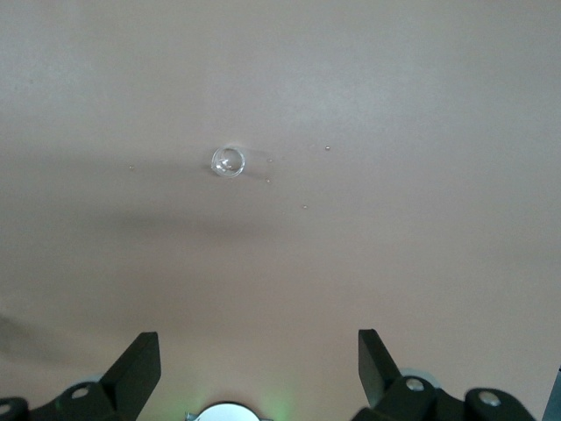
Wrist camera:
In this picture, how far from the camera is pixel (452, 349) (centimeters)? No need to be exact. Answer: 70 cm
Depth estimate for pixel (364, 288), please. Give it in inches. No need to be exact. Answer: 26 in
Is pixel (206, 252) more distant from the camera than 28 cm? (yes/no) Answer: Yes
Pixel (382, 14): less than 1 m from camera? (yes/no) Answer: Yes
